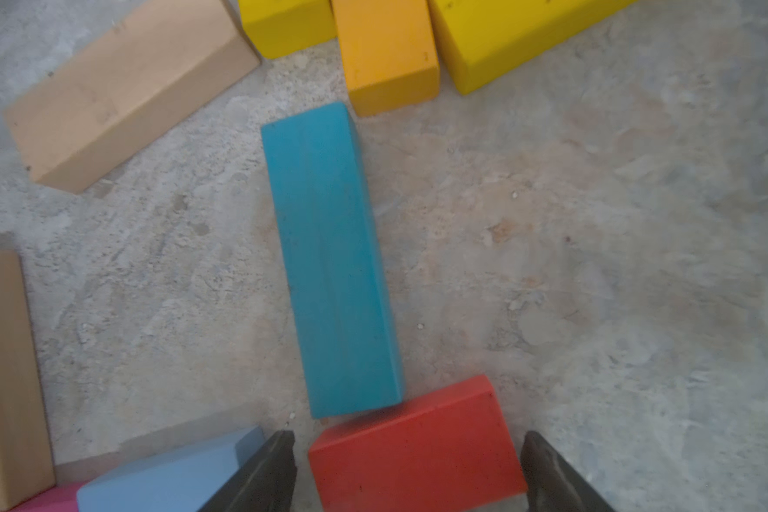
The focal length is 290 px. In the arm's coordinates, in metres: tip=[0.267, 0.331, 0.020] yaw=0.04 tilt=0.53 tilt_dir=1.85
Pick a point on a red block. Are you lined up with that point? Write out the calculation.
Red block: at (421, 460)
Spot straight below the gripper: (406, 443)
Gap right in the image ≈ 0.006 m
Gap up in the image ≈ 0.001 m
Image right, in the arm's axes = (cos(yaw), sin(yaw)) = (cos(0.04), sin(0.04)) = (0.999, 0.040)
Image up, in the arm's axes = (-sin(yaw), cos(yaw)) = (-0.040, 0.999)
Move = gap right × image right + gap up × image up = 0.006 × (0.999, 0.040) + 0.001 × (-0.040, 0.999) = (0.006, 0.001) m
Goal = tip + move = (0.267, 0.331) + (0.006, 0.001) = (0.273, 0.332) m
Distance to move = √(0.006² + 0.001²) = 0.006 m
Lined up (within 0.02 m)? 0.006 < 0.02, so yes
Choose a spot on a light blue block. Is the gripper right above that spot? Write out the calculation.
Light blue block: at (352, 364)
Spot straight below the gripper: (406, 443)
Gap right in the image ≈ -0.015 m
Gap up in the image ≈ 0.025 m
Image right, in the arm's axes = (cos(yaw), sin(yaw)) = (cos(0.04), sin(0.04)) = (0.999, 0.040)
Image up, in the arm's axes = (-sin(yaw), cos(yaw)) = (-0.040, 0.999)
Move = gap right × image right + gap up × image up = -0.015 × (0.999, 0.040) + 0.025 × (-0.040, 0.999) = (-0.016, 0.024) m
Goal = tip + move = (0.267, 0.331) + (-0.016, 0.024) = (0.251, 0.355) m
Distance to move = √((-0.016)² + 0.024²) = 0.029 m
Lined up (within 0.02 m)? 0.029 ≥ 0.02, so no
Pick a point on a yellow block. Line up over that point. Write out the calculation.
Yellow block: at (387, 42)
Spot straight below the gripper: (406, 443)
Gap right in the image ≈ -0.004 m
Gap up in the image ≈ 0.116 m
Image right, in the arm's axes = (cos(yaw), sin(yaw)) = (cos(0.04), sin(0.04)) = (0.999, 0.040)
Image up, in the arm's axes = (-sin(yaw), cos(yaw)) = (-0.040, 0.999)
Move = gap right × image right + gap up × image up = -0.004 × (0.999, 0.040) + 0.116 × (-0.040, 0.999) = (-0.009, 0.116) m
Goal = tip + move = (0.267, 0.331) + (-0.009, 0.116) = (0.258, 0.447) m
Distance to move = √((-0.009)² + 0.116²) = 0.116 m
Already lined up (within 0.02 m)? 0.116 ≥ 0.02, so no
